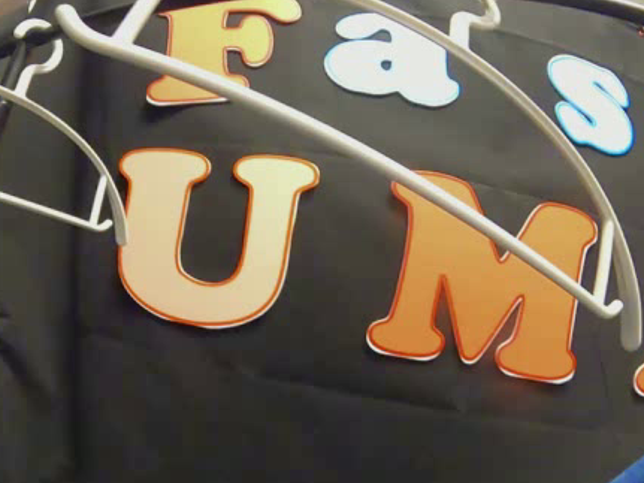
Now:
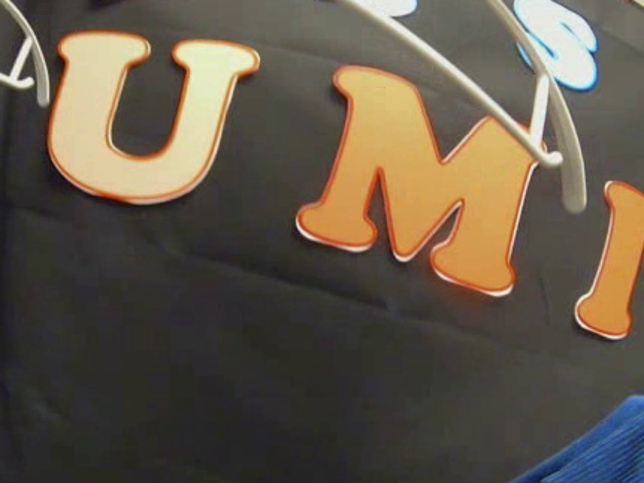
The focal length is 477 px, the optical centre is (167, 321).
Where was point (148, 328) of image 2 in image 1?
[230, 444]
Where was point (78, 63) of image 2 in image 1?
[140, 183]
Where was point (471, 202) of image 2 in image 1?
[530, 297]
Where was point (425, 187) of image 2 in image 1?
[486, 288]
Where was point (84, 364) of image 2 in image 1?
[167, 479]
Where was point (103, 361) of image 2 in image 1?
[186, 476]
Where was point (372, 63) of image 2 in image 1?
[425, 163]
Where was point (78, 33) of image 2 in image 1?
[137, 150]
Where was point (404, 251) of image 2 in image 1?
[470, 355]
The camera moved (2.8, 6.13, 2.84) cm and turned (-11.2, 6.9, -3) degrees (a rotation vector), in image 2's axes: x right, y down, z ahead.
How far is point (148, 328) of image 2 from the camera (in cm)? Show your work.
Match in image 1: (230, 444)
Lens distortion: too large to triangulate
Estimated depth: about 69.0 cm
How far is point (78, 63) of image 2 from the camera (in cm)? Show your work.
Match in image 1: (140, 183)
Lens distortion: too large to triangulate
Estimated depth: about 63.4 cm
